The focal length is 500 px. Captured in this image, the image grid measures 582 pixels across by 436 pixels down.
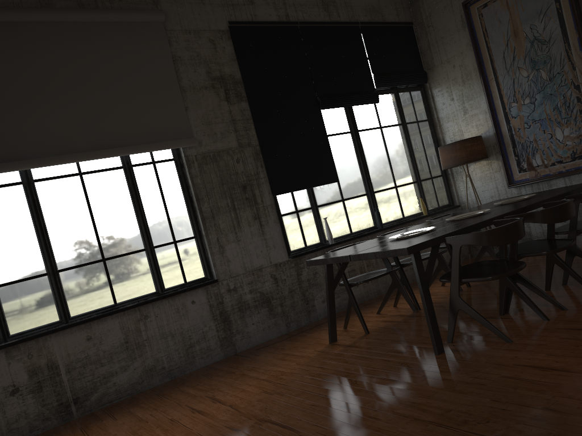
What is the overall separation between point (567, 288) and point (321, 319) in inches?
125

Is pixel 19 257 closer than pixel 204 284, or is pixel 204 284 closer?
pixel 19 257

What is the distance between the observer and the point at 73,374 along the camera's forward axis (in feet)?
18.0

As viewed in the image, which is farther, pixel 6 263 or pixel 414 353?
pixel 6 263

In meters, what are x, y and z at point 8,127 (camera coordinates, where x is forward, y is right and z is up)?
(5.39, -3.02, 1.14)

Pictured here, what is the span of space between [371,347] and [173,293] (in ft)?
8.14

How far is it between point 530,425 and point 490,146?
6405 mm

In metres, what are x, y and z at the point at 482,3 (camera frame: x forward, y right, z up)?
(7.92, 3.01, 3.63)

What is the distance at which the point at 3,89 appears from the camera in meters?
5.41

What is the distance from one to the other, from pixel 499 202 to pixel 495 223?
2078 millimetres

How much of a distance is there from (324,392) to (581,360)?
77.5 inches

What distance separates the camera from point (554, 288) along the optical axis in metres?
5.70

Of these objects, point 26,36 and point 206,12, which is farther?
point 206,12

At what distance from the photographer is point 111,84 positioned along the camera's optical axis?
237 inches

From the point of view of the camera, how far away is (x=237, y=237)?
6720 mm

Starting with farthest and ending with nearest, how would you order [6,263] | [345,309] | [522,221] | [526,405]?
[345,309], [6,263], [522,221], [526,405]

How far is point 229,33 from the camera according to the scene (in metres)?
7.03

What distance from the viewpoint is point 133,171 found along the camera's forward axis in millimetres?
6175

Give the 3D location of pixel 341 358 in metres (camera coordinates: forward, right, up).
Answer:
(5.13, 0.51, -1.27)

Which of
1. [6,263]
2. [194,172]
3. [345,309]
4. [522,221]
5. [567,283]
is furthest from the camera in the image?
[345,309]

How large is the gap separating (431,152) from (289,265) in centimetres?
376

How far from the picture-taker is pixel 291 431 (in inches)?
144

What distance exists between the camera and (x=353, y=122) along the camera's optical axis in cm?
813
